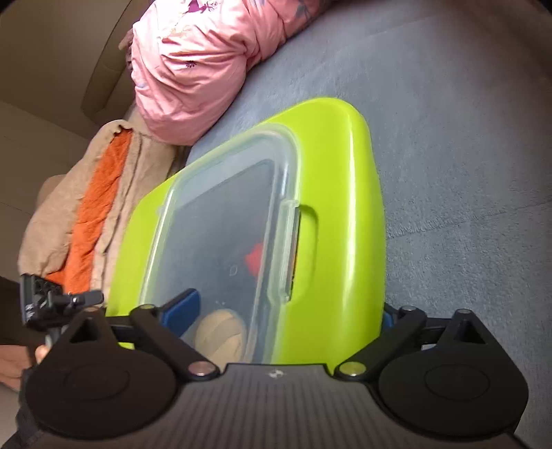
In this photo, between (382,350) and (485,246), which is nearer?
(382,350)

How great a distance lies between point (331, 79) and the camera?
1.160ft

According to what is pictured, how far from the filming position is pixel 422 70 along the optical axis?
0.233 meters

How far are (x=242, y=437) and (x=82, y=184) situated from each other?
1056mm

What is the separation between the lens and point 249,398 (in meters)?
0.048

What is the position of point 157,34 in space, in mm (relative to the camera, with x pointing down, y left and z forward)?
(-459, 277, 409)

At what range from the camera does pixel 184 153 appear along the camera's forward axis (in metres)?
1.000

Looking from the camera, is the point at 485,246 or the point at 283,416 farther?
the point at 485,246

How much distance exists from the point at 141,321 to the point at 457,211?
0.224 meters

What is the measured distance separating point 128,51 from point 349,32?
5.247ft

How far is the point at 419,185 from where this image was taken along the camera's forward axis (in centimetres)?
20.6

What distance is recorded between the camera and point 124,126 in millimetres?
809

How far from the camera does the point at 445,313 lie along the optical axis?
158mm

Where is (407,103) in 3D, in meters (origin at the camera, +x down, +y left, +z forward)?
(-0.148, -0.147, 0.239)

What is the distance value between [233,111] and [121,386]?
0.619 m

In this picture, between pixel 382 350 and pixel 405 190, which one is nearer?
pixel 382 350

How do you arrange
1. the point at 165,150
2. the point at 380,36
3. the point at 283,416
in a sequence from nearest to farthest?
the point at 283,416
the point at 380,36
the point at 165,150

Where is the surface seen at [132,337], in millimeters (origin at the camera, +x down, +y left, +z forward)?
(35, 50, 73)

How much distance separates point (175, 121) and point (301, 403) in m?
0.649

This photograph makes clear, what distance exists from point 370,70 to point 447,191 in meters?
0.224

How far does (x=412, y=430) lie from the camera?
0.035 m

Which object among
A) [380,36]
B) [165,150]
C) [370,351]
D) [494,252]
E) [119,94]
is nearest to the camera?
[370,351]

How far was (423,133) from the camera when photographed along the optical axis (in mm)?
216
